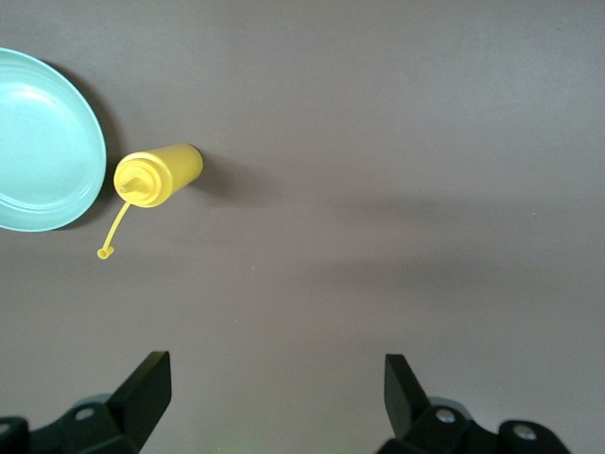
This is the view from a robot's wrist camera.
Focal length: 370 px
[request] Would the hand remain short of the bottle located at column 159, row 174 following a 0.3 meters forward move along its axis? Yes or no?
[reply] no
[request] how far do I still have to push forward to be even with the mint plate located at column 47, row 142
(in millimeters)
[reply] I'd say 277 millimeters.
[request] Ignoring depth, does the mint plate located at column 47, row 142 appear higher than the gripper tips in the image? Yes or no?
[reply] Yes.
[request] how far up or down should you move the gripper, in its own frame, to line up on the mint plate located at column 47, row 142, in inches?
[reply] For the arm to point straight at the mint plate located at column 47, row 142, its up/down shift in the end effector's frame is 5.1 inches up.
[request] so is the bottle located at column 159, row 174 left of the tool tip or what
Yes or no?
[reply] yes
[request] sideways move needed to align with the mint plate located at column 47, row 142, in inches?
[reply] Roughly 11.2 inches to the left for the mint plate located at column 47, row 142.
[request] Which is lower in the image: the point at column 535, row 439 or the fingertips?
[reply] The point at column 535, row 439 is lower in the image.
